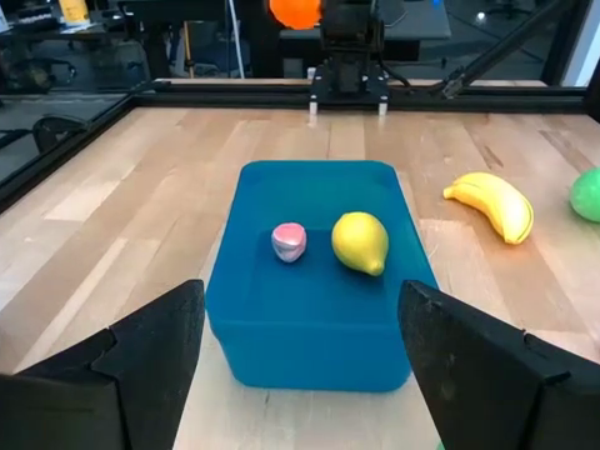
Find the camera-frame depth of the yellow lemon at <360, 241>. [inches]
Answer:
12.1
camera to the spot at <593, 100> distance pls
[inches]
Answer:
24.8
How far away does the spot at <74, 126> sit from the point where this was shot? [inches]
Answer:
21.6
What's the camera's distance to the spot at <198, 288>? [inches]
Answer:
3.8
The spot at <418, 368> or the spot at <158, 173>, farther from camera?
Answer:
spot at <158, 173>
